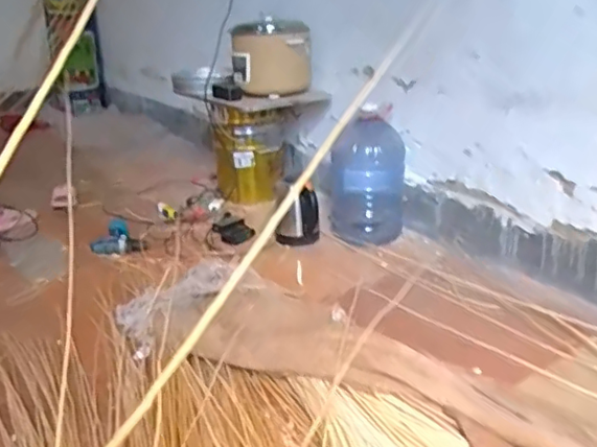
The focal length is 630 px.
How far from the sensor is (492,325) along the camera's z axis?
4.735 feet

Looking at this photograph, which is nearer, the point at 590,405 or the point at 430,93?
the point at 590,405

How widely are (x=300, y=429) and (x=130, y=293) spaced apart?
0.731 m

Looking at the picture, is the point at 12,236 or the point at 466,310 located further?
the point at 12,236

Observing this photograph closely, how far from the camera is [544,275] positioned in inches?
63.60

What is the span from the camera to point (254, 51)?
200.6 centimetres

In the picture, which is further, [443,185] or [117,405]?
[443,185]

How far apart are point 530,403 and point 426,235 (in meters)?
0.757

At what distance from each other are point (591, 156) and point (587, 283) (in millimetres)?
317

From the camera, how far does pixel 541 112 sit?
1512 mm

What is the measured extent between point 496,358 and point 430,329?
155 millimetres

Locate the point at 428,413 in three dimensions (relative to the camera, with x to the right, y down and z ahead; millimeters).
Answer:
(217, 317, 1050)

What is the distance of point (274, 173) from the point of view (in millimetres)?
2289

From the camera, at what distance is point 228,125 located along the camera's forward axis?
2181mm

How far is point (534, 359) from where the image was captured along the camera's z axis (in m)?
1.340

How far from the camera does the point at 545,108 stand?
1500 mm

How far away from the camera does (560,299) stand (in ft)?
5.226

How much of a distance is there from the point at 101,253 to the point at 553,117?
1.358 metres

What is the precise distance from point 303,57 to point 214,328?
3.349ft

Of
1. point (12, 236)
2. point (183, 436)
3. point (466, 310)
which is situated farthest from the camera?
point (12, 236)

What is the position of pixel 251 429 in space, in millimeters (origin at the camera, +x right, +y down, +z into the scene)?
(-86, 379, 1152)

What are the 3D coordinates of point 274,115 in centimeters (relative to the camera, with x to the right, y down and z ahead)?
(-8.4, -37.7, 219.0)

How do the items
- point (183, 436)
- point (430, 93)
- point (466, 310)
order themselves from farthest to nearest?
point (430, 93), point (466, 310), point (183, 436)
